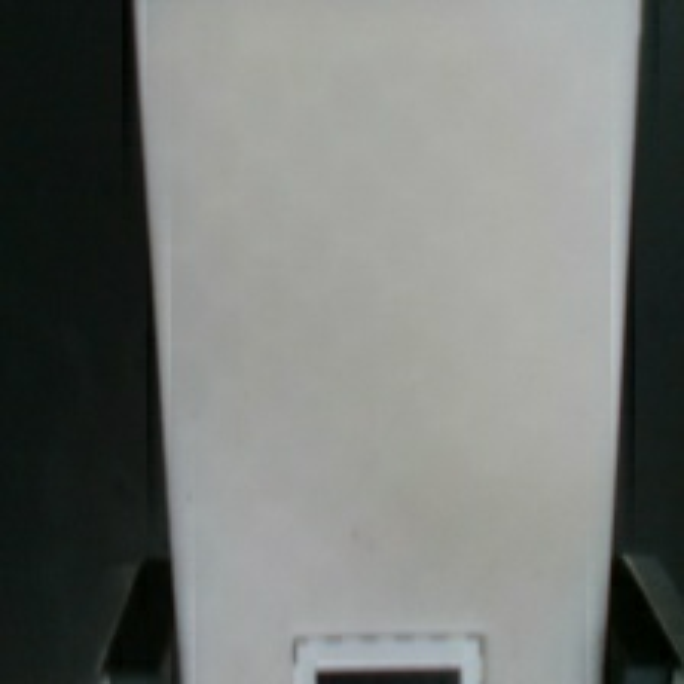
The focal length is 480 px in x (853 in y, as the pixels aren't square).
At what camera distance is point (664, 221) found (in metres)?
0.23

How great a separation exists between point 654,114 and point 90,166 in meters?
0.26

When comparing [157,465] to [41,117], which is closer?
[41,117]

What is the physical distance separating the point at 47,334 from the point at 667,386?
12.07 inches

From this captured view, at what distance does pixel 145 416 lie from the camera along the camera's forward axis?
0.24m

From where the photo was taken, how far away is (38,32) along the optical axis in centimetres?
20.9

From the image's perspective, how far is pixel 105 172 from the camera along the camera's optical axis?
220 millimetres

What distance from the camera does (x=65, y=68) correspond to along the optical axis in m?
0.21

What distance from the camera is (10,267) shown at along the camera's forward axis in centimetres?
22.4

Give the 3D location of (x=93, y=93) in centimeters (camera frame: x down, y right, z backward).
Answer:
(-6.1, -11.2, -21.4)

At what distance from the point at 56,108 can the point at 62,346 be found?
0.06 meters

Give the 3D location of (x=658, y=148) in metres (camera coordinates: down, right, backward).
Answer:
(-0.050, 0.147, -0.229)

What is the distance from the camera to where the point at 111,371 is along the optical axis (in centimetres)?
23.4

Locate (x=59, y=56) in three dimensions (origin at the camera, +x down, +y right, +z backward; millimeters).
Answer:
(-69, -125, -211)

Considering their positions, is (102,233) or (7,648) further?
(7,648)

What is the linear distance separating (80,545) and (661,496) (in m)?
0.30

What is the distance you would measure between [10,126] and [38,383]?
6.8cm

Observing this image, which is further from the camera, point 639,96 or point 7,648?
point 7,648

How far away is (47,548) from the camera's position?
0.807 ft

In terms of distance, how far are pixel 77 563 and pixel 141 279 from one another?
0.304ft

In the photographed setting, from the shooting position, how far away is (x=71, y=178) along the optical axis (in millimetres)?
219
